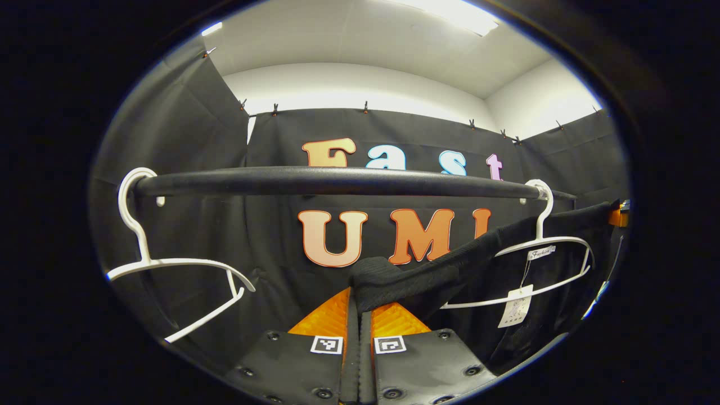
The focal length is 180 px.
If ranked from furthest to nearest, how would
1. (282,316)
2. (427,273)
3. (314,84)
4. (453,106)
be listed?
(453,106), (314,84), (282,316), (427,273)

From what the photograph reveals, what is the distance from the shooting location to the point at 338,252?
31.05 inches

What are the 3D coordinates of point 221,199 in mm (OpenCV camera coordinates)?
(-558, -23, 576)

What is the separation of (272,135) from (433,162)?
91.9 cm

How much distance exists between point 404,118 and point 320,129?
51.1cm

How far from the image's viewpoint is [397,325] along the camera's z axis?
7.8 centimetres

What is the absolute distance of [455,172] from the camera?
2.959 feet

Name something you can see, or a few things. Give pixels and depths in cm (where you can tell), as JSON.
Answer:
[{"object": "paper tag", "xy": [514, 306]}, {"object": "rail", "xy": [337, 183]}, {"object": "garment", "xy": [416, 278], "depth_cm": 12.1}]

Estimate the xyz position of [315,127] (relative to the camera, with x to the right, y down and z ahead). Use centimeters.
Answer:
(-24.6, -49.4, 91.1)

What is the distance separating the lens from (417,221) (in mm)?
831

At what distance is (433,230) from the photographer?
0.83 metres

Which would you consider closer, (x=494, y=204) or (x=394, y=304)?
(x=394, y=304)

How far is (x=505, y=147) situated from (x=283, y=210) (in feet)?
5.01

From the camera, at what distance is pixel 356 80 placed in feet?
4.95

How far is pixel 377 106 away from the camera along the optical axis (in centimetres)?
105.7

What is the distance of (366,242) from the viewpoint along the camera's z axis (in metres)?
0.80

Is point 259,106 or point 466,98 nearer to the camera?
point 259,106

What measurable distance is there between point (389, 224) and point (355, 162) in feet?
1.23
